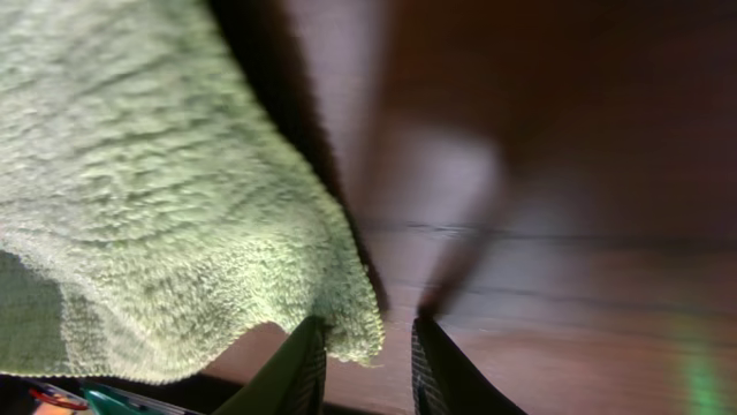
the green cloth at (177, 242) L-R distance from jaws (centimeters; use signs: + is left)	+4.4
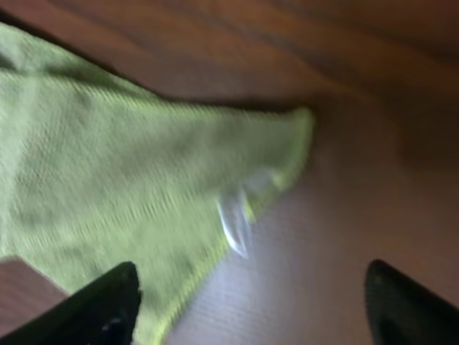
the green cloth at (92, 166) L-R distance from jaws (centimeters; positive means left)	+8.4
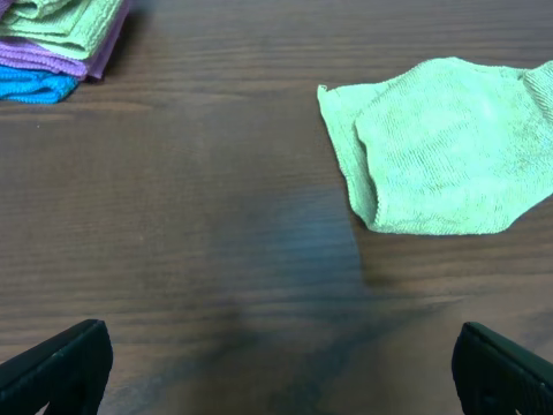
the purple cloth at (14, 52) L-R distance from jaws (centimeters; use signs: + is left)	+18.4
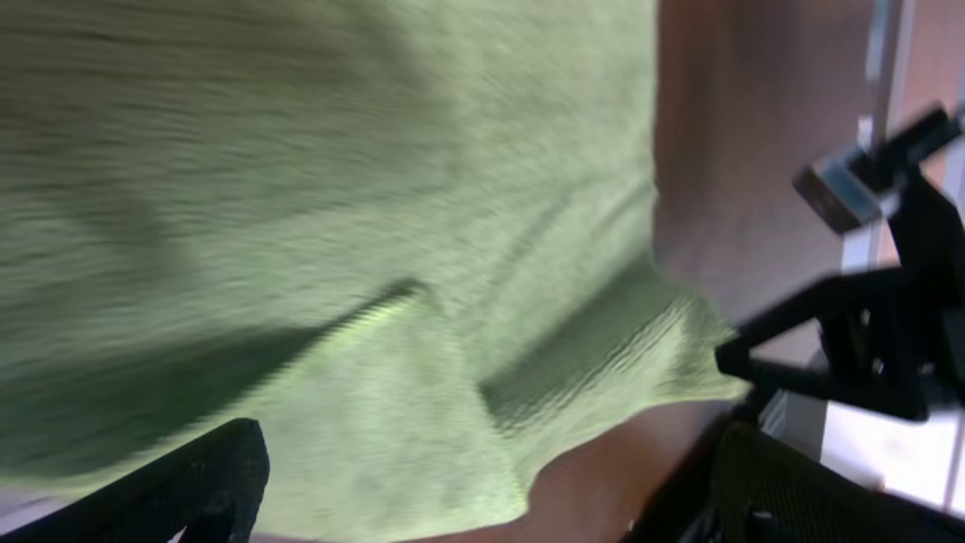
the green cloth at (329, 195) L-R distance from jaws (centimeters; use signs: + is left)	+4.8
